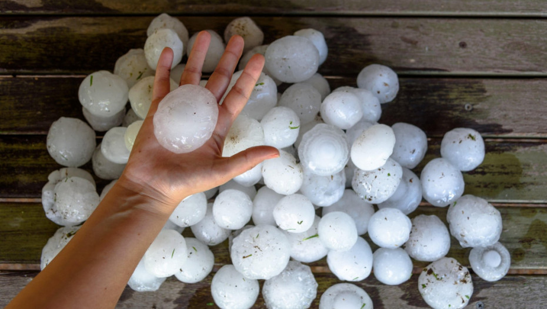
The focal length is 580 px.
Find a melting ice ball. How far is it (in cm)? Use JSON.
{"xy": [186, 118], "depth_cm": 52.6}
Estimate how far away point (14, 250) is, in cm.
70.0
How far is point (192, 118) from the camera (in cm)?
52.8
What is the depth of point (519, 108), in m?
0.729
